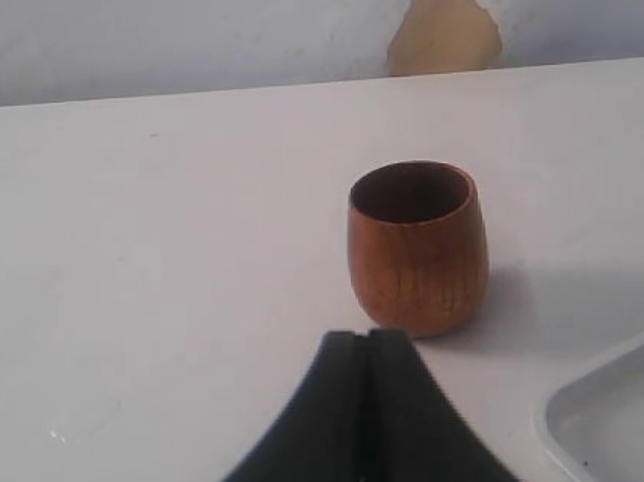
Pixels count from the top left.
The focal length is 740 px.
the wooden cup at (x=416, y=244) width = 72 millimetres
